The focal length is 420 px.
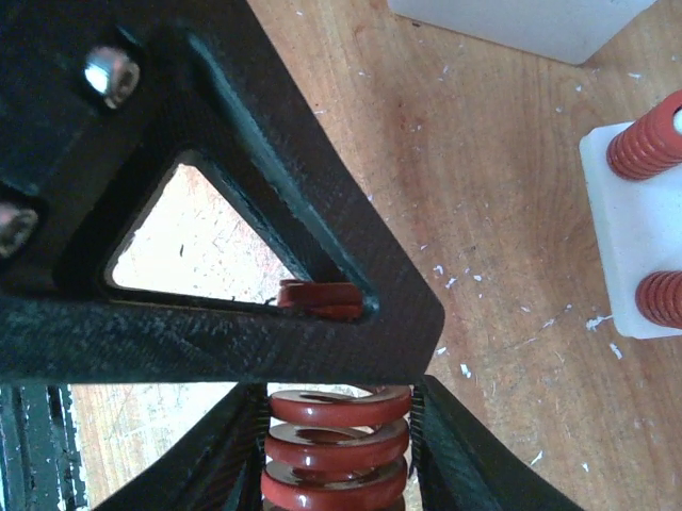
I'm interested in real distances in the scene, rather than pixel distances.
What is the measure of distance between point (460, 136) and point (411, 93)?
0.142 ft

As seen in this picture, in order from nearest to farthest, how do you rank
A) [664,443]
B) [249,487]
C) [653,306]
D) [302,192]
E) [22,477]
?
1. [302,192]
2. [249,487]
3. [653,306]
4. [664,443]
5. [22,477]

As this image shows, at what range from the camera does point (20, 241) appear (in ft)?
0.148

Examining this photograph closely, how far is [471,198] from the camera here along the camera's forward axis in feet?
0.844

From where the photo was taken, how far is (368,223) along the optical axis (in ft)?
0.219

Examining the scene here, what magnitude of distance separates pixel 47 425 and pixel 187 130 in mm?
304

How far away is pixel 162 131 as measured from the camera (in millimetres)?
89

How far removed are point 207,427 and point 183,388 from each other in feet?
0.763

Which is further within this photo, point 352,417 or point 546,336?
point 546,336

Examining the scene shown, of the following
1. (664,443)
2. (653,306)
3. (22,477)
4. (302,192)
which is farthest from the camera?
(22,477)

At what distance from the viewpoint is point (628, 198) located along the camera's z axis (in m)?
0.229

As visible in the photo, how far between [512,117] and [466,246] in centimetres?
8.6

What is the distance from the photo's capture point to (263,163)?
6.2 centimetres

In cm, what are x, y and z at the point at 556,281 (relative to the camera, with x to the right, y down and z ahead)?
(13.0, 1.7, 24.5)

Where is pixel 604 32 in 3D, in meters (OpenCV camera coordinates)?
(0.140, -0.115, 0.214)

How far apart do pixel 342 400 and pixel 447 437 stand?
0.024 metres

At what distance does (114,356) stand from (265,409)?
50 millimetres

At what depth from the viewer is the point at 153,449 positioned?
0.277 m

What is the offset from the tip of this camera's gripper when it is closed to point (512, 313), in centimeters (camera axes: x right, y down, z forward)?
(10.4, 0.3, 15.2)

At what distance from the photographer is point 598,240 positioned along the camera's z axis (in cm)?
24.2

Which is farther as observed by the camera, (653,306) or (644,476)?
(644,476)

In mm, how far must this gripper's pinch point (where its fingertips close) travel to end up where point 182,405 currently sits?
220

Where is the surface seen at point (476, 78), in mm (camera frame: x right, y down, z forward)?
(89, -112, 263)

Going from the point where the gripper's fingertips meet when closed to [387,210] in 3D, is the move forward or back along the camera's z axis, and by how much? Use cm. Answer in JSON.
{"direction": "forward", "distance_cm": 17.0}

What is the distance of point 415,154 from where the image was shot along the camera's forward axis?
0.871ft

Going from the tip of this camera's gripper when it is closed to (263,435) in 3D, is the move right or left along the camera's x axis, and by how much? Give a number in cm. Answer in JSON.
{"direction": "left", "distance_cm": 1.7}

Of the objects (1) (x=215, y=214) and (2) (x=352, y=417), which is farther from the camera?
(1) (x=215, y=214)
